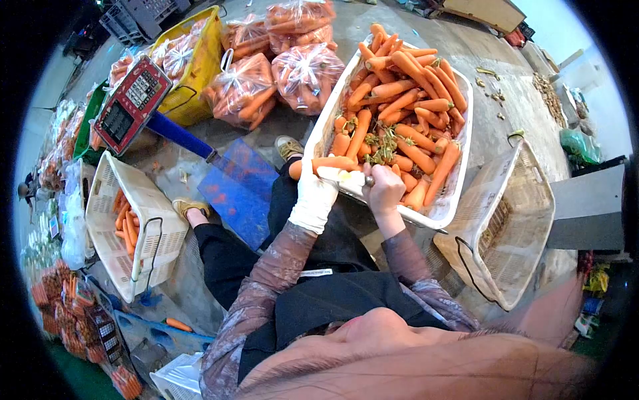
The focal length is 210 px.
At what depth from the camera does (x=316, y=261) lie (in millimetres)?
430

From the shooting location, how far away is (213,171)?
0.785 metres

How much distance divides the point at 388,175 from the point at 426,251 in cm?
61.9

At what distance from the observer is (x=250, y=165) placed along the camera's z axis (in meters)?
0.783

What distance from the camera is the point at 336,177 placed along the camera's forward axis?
1.168ft

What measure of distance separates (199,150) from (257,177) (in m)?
0.278

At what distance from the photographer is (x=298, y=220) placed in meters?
0.363

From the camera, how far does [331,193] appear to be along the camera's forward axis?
37.9 cm

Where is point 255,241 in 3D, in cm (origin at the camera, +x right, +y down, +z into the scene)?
(-27.7, 13.8, 76.7)

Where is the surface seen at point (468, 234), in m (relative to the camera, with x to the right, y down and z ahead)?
(0.490, 0.095, 0.576)

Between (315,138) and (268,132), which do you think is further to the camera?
(268,132)

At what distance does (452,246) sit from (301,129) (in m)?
0.816

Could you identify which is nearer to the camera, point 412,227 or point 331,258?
point 331,258

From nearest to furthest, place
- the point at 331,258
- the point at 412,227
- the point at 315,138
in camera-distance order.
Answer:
the point at 331,258
the point at 315,138
the point at 412,227

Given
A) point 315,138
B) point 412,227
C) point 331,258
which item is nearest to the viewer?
point 331,258

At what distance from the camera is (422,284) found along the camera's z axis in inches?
14.63

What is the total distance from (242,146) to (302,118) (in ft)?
1.015

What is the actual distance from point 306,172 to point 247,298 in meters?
0.263

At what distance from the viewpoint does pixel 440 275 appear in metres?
0.867

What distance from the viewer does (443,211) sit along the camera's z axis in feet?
1.798

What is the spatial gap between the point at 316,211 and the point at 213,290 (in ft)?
1.597

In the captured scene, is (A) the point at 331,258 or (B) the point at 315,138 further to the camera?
(B) the point at 315,138

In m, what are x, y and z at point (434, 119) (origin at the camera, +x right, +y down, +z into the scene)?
(0.375, -0.300, 0.593)
